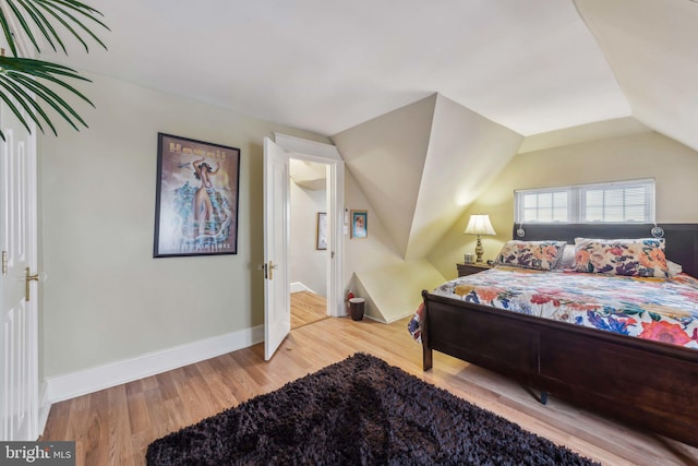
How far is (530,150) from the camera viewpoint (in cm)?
410

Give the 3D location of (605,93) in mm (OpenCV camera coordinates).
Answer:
(2281, -1240, 2639)

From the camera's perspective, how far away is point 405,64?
7.15ft

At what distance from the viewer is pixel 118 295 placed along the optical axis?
2.40m

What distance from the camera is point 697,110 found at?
80.1 inches

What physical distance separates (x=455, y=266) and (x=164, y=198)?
161 inches

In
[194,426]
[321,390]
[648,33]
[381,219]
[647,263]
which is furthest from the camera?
[381,219]

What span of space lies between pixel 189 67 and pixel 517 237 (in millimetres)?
4265

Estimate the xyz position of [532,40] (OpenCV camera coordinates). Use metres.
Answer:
(1.19, -1.24, 1.92)

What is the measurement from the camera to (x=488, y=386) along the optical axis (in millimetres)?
2367

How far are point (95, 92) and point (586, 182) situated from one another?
5080 mm

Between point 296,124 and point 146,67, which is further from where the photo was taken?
point 296,124

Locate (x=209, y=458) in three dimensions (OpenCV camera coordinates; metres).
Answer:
(-0.77, 1.26, 1.65)

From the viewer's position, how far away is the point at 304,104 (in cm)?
284

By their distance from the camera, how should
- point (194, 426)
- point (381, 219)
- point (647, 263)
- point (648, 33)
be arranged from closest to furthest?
1. point (648, 33)
2. point (194, 426)
3. point (647, 263)
4. point (381, 219)

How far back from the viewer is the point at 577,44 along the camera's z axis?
1.94 metres

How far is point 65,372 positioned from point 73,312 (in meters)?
0.44

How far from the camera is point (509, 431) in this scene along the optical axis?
6.03ft

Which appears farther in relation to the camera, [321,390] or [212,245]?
[212,245]

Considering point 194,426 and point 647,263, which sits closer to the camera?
point 194,426

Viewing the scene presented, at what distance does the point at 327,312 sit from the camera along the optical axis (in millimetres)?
4129

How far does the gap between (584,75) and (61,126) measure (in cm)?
399

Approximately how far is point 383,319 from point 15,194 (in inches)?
135
